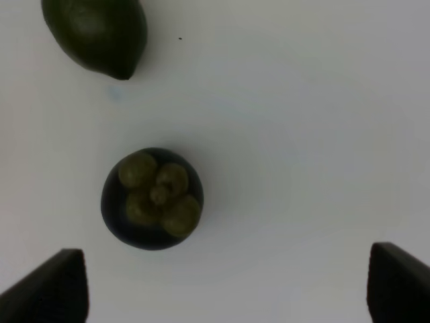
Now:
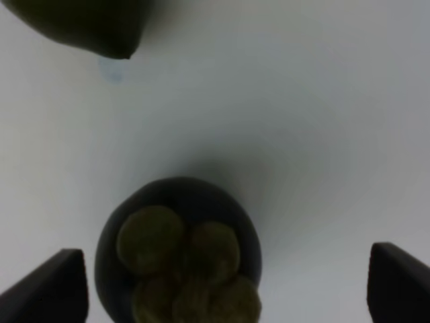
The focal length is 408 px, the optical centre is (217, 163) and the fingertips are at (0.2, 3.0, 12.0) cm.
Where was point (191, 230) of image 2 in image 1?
[161, 166]
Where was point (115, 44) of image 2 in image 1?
[120, 70]
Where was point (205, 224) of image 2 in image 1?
[169, 163]
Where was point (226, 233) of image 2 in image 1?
[180, 168]
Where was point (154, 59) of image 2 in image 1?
[143, 84]
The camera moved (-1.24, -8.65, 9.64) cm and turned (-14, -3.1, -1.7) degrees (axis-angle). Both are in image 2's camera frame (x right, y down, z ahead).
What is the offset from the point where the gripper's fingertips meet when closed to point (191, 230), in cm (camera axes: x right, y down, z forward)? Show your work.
Same point in image 1: (161, 166)
Lens distortion: small
Corrected for the turn = (161, 166) rotated by (14, 3.1, 1.7) degrees = (184, 63)
Shift in y = 63 - 230 = -167 px
Pixels from centre = 63 - 163 = -100 px
Depth = (focal length · move down - pixels from centre · move ahead) / shift = (408 · (-8.65) - (-100) · 9.64) / (-167) = (-3529.2 - (-964)) / (-167) = -2565.2 / (-167) = 15.4 cm
Right of the camera = (x - centre x) · depth / focal length = (191 - 217) · 15.4 / 408 = -1.0 cm
Down from the camera = (y - centre y) · depth / focal length = (230 - 163) · 15.4 / 408 = 2.5 cm
Offset = (right, down, depth) - fingertips = (-1.0, 2.5, 15.4) - (0.2, 3.0, 12.0) = (-1.2, -0.5, 3.4) cm
Between the fingers? no
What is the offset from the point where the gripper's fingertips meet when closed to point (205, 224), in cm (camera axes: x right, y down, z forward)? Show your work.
Same point in image 1: (169, 163)
Lens distortion: small
Corrected for the turn = (169, 163) rotated by (14, 3.1, 1.7) degrees = (192, 60)
Shift in y = 60 - 224 = -164 px
Pixels from centre = 60 - 163 = -103 px
Depth = (focal length · move down - pixels from centre · move ahead) / shift = (408 · (-8.65) - (-103) · 9.64) / (-164) = (-3529.2 - (-992.92)) / (-164) = -2536.28 / (-164) = 15.5 cm
Right of the camera = (x - centre x) · depth / focal length = (205 - 217) · 15.5 / 408 = -0.5 cm
Down from the camera = (y - centre y) · depth / focal length = (224 - 163) · 15.5 / 408 = 2.3 cm
Offset = (right, down, depth) - fingertips = (-0.5, 2.3, 15.5) - (0.2, 3.0, 12.0) = (-0.7, -0.7, 3.5) cm
Between the fingers? no
